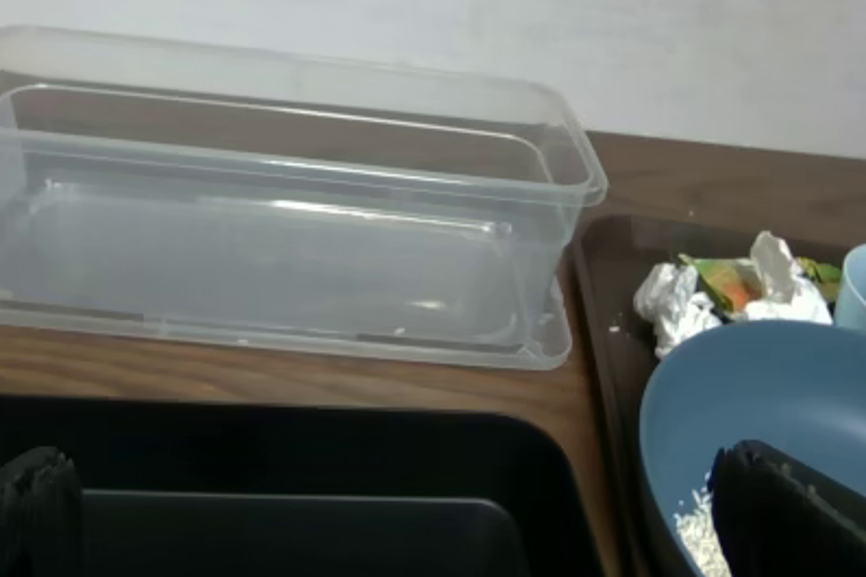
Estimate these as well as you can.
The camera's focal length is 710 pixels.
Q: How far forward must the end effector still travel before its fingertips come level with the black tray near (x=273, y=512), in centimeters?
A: The black tray near (x=273, y=512): 12.5 centimeters.
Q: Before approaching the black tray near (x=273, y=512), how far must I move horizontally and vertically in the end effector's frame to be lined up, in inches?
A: Move the gripper 1.8 inches to the left and 5.6 inches down.
